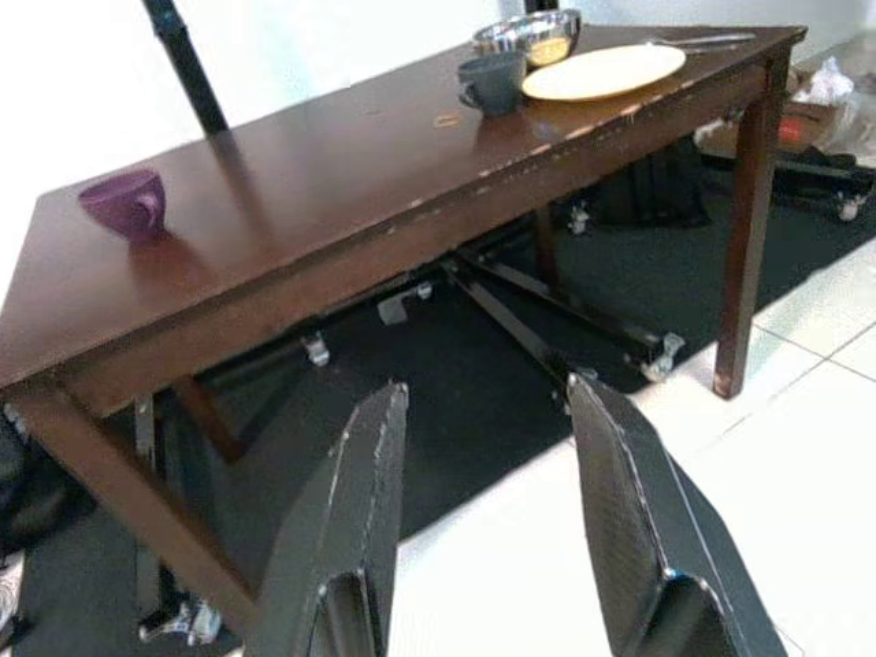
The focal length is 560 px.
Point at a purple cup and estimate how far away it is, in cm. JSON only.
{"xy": [127, 201], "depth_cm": 59.7}
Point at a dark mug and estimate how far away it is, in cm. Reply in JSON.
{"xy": [489, 81], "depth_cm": 67.3}
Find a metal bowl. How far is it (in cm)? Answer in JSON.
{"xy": [527, 39], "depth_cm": 78.9}
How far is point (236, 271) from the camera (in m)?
0.491
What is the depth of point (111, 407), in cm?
49.6
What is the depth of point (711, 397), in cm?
107.5
